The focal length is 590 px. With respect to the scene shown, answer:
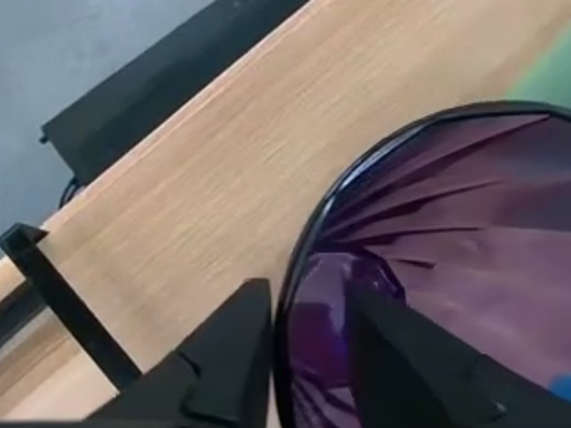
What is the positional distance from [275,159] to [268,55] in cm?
4.9

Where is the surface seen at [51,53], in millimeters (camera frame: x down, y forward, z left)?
(-334, 1189, 486)

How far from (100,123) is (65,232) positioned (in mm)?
533

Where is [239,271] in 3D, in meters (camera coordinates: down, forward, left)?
(0.025, 0.256, 0.020)

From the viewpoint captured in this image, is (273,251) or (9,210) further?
(9,210)

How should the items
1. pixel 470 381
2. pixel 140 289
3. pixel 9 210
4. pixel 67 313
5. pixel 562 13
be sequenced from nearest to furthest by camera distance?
pixel 470 381 → pixel 67 313 → pixel 140 289 → pixel 562 13 → pixel 9 210

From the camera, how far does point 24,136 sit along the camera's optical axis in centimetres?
117.1

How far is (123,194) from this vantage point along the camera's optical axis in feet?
0.834

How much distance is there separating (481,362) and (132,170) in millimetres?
207

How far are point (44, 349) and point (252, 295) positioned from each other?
323mm

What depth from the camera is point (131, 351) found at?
0.248m

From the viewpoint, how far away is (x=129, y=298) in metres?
0.250

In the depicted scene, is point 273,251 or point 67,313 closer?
point 67,313

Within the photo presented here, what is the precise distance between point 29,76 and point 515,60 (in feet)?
3.705

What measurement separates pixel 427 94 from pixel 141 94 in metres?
0.556

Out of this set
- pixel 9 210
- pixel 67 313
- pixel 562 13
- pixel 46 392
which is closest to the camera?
pixel 67 313

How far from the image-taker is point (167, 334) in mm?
250

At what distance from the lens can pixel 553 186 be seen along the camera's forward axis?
123 mm

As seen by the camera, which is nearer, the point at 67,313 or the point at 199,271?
the point at 67,313

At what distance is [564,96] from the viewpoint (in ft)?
0.598

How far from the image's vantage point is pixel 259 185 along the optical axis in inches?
10.23

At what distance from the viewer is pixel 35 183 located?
3.819 feet

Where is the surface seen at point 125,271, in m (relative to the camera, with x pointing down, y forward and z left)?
(0.025, 0.251, 0.069)
